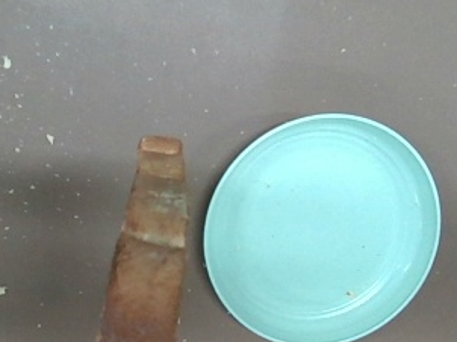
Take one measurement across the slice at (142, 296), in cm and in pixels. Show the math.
Actual size ≈ 1.8 cm
Endpoints: (106, 291), (181, 302)
Size in pixels = sqrt((181 - 106)^2 + (302 - 291)^2) = 76 px
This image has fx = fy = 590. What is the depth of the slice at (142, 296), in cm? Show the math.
Distance = focal length * actual size / size in pixels = 590 * 1.8 / 76 = 14.0 cm
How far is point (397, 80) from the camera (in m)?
0.47
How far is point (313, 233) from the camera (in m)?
0.50
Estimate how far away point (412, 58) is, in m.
0.47
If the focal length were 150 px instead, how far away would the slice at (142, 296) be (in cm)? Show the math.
Distance = focal length * actual size / size in pixels = 150 * 1.8 / 76 = 3.6 cm
